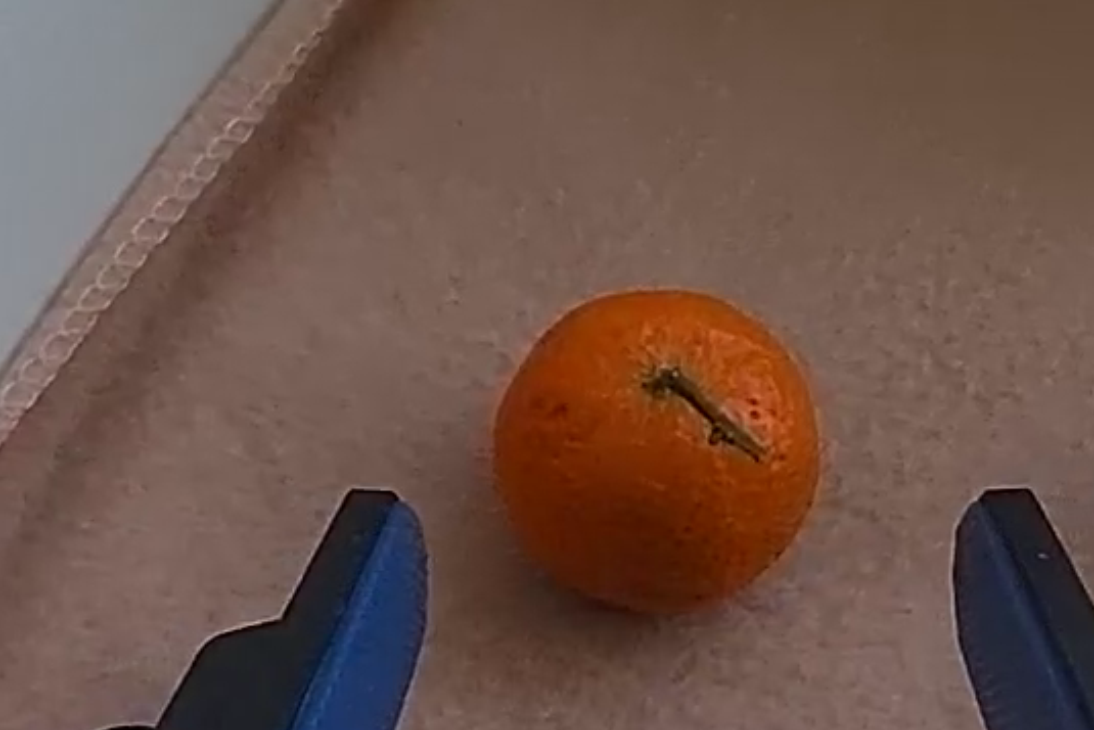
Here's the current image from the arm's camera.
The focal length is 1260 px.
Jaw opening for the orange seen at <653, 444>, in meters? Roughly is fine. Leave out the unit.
0.04

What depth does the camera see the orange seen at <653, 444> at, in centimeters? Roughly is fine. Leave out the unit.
13

